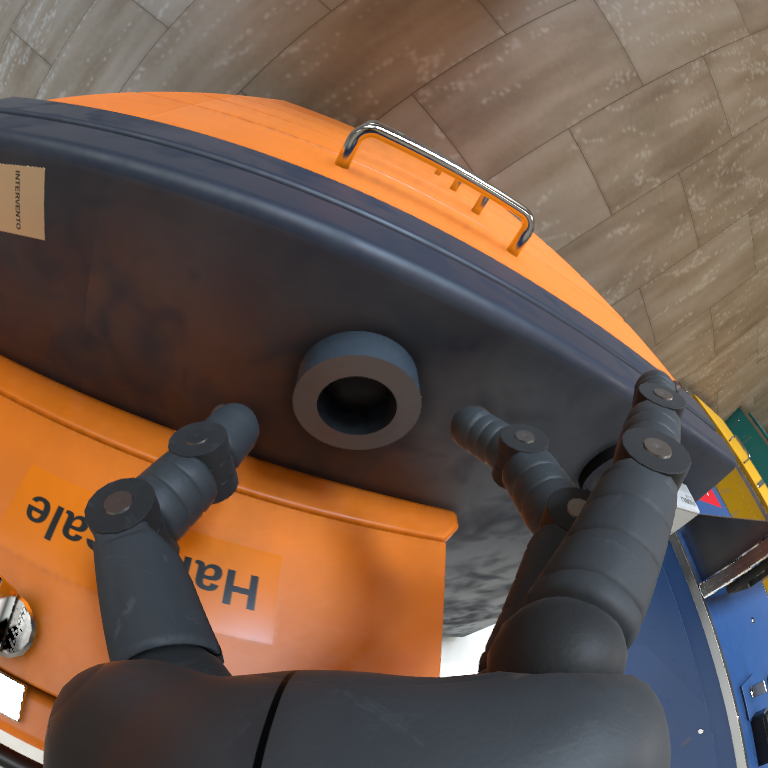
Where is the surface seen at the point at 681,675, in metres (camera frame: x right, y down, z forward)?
(0.475, 0.466, 0.352)

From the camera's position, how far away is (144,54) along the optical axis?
0.593 metres

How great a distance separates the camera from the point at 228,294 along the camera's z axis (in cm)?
12.6

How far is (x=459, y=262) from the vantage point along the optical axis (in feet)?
0.543

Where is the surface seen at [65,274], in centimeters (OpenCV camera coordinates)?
(-12.9, -4.4, 11.4)

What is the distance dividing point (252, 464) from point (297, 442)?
26 millimetres

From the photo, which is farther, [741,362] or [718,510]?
[741,362]

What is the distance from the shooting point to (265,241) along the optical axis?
0.377 feet

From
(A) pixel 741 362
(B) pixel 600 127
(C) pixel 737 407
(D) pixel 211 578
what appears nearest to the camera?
(D) pixel 211 578

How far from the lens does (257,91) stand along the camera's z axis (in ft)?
2.354

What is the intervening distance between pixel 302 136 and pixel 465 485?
0.989ft

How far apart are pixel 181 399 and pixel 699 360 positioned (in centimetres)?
185.9

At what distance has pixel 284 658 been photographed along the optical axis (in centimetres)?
11.7

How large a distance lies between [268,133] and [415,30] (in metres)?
0.786

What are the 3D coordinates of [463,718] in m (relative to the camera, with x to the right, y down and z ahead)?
(0.007, 0.030, 0.025)

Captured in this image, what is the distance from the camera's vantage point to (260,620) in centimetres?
12.4

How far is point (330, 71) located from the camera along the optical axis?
2.297 feet

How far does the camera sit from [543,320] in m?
0.155

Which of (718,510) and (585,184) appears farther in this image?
(585,184)

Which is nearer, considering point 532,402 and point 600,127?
point 532,402

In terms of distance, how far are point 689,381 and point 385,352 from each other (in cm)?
185.3

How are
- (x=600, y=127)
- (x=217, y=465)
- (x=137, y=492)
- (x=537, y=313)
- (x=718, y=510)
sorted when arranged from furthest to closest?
(x=600, y=127), (x=718, y=510), (x=537, y=313), (x=217, y=465), (x=137, y=492)

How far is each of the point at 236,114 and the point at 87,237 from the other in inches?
9.16
